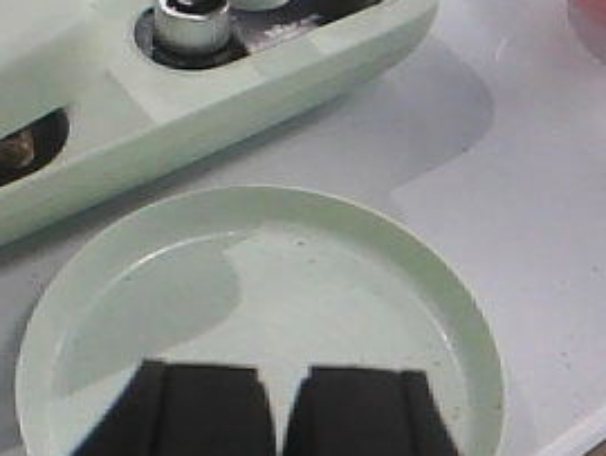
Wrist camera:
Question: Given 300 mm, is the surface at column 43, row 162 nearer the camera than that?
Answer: no

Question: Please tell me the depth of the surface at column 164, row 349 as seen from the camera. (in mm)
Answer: 443 mm

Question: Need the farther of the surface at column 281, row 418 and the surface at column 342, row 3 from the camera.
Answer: the surface at column 342, row 3

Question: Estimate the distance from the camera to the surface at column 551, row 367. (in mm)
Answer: 458 mm

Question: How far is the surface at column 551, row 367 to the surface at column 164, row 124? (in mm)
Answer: 188 mm

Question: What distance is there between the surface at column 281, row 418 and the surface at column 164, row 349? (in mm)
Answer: 55 mm

